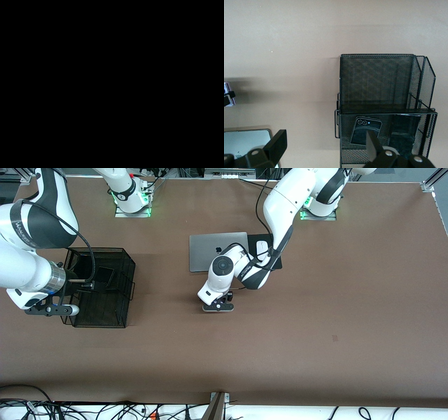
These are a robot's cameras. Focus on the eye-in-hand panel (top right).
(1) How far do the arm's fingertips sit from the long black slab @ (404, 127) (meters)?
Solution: 0.288
